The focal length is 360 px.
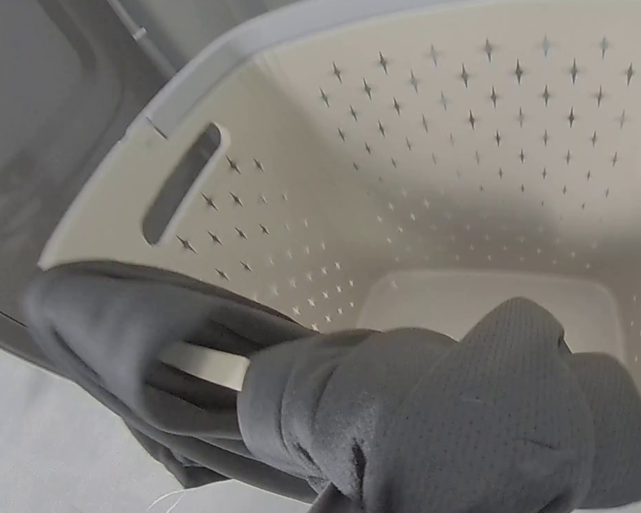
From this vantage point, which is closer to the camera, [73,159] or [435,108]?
[435,108]

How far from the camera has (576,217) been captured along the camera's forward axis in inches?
11.58

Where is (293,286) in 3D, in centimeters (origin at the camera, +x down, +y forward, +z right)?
(3.0, 36.3, -2.7)

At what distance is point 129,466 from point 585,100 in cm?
76.7

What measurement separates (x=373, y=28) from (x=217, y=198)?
17.2 cm

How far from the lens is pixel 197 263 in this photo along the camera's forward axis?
10.53 inches

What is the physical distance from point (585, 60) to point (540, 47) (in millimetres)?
32

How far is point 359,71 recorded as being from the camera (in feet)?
0.868

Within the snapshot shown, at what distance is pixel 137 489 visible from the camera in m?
0.495

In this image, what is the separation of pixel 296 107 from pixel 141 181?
15.1 cm

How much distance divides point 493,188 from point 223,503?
510 mm

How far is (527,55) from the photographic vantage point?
199 millimetres

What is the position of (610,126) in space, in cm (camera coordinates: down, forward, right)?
(-10.2, 20.6, 21.3)

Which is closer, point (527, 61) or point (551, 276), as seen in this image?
point (527, 61)

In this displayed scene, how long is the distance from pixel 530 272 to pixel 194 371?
414 mm

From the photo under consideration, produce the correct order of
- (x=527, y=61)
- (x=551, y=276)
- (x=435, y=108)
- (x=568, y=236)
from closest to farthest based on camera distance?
(x=527, y=61) → (x=435, y=108) → (x=568, y=236) → (x=551, y=276)

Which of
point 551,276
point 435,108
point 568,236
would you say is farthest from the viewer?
point 551,276

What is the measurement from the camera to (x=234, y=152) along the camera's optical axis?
11.50 inches

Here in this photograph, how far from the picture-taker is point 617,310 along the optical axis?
12.77 inches

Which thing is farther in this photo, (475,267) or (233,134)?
(475,267)

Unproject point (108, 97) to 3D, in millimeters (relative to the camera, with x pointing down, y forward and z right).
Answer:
(-188, 388, -258)

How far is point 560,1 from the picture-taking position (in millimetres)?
161

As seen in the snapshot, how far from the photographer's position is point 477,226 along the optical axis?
36.8 cm
